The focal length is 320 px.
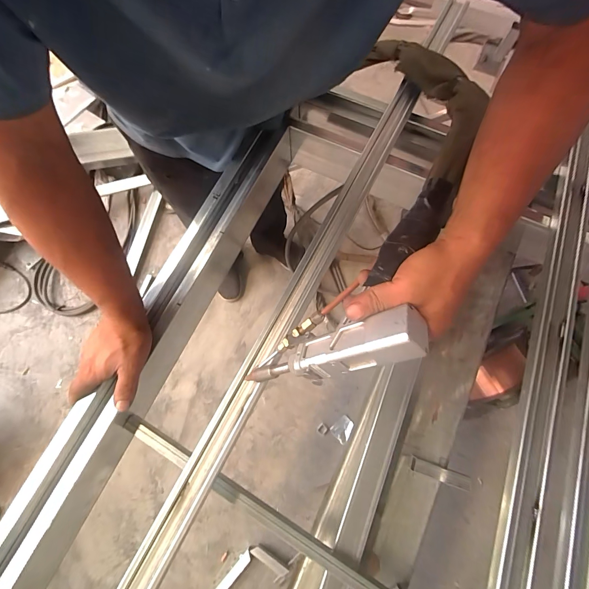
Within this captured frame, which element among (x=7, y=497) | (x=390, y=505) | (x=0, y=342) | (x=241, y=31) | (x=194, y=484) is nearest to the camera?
(x=241, y=31)

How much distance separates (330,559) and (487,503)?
983 millimetres

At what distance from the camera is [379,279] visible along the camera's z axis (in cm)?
32.4

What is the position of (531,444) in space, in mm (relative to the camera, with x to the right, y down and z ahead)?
(302, 190, 405)

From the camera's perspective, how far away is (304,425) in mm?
1197

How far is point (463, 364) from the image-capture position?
1.820 feet

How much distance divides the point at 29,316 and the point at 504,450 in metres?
1.912

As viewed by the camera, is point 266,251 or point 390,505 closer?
point 390,505

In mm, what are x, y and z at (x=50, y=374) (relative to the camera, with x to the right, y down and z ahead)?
(-960, 313, 1264)

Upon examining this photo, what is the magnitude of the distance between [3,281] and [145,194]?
0.687 meters

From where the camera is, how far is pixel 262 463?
1.168m

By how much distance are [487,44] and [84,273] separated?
1120 mm

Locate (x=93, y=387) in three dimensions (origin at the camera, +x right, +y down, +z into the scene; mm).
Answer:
(-279, 128, 447)

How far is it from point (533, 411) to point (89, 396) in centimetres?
60.0

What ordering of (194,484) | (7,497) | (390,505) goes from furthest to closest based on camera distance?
(7,497), (390,505), (194,484)

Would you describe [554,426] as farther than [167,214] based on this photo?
No

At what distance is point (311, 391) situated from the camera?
124.1 centimetres

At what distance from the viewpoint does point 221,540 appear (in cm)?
113.1

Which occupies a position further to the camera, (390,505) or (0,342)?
(0,342)

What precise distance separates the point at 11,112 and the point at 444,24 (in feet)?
2.393

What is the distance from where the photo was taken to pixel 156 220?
1393mm

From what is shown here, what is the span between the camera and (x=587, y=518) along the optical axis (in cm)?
38.0

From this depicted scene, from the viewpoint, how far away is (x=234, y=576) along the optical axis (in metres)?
1.083
